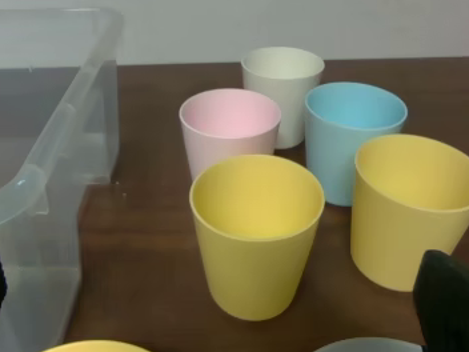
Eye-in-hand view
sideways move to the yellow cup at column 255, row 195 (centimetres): right: 3.3
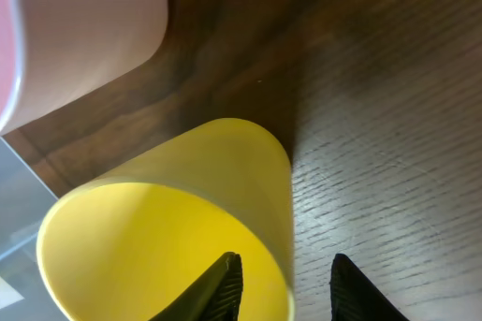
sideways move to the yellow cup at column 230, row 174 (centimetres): left: 1.5
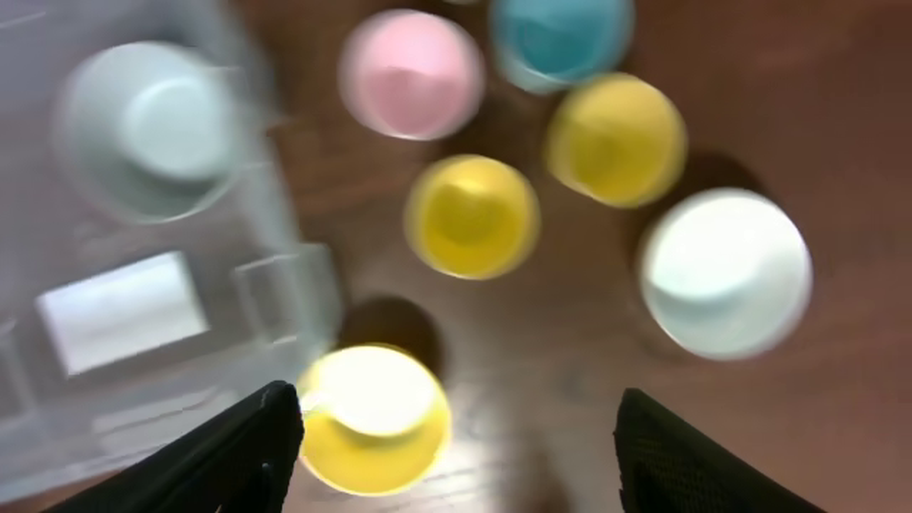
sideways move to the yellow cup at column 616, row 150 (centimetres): right: 11.2
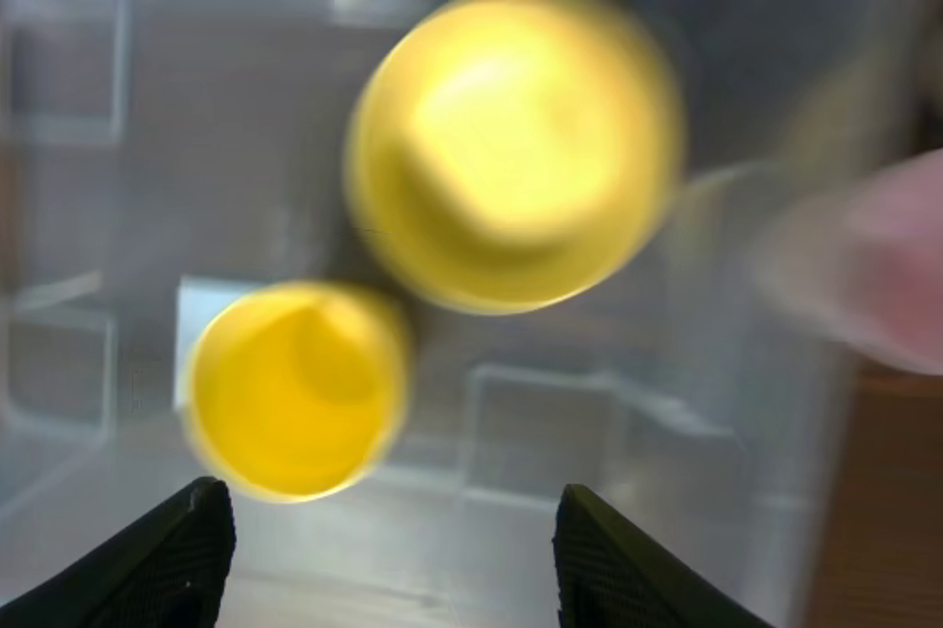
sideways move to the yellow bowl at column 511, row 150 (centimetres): right: 5.5
